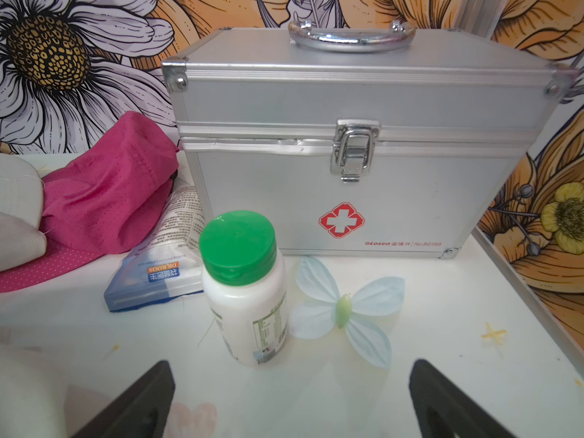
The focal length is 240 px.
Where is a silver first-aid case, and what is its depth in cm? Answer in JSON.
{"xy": [364, 181], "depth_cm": 20.2}
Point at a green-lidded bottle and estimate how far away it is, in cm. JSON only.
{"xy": [247, 300], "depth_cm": 12.8}
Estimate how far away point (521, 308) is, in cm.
21.7
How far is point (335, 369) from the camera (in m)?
0.18
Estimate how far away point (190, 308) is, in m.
0.21
